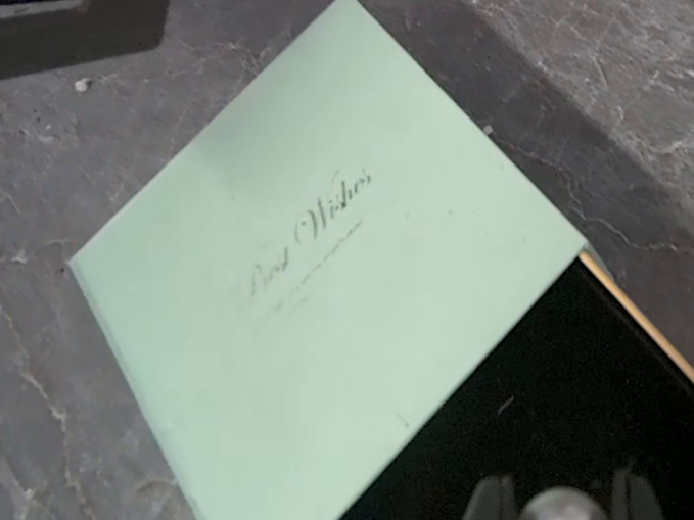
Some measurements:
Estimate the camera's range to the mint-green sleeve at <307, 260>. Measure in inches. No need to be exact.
Approximately 6in

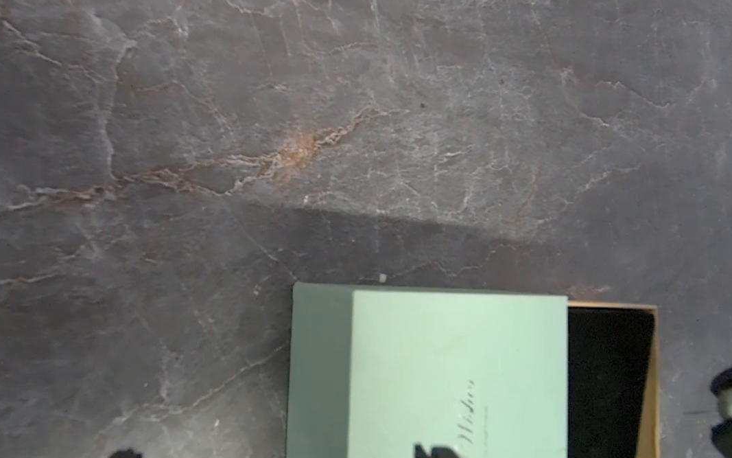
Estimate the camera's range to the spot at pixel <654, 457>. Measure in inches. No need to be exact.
Approximately 9in

